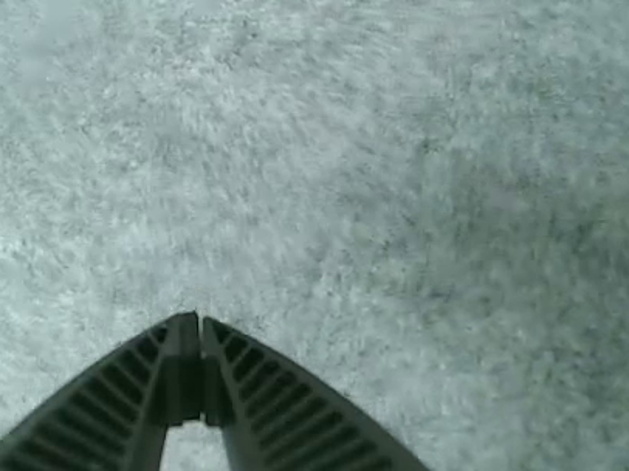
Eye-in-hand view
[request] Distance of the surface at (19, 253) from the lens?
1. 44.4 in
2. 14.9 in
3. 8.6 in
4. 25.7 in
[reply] 3
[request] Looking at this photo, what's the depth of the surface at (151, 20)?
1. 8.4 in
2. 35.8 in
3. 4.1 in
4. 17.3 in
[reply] 1
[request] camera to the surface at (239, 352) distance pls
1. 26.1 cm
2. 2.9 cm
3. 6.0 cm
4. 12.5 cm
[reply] 4
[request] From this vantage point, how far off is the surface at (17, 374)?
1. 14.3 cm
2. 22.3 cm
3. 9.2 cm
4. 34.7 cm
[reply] 2
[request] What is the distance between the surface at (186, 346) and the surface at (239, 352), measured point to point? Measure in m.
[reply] 0.009 m.
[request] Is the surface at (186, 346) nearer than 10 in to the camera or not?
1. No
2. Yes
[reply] 2
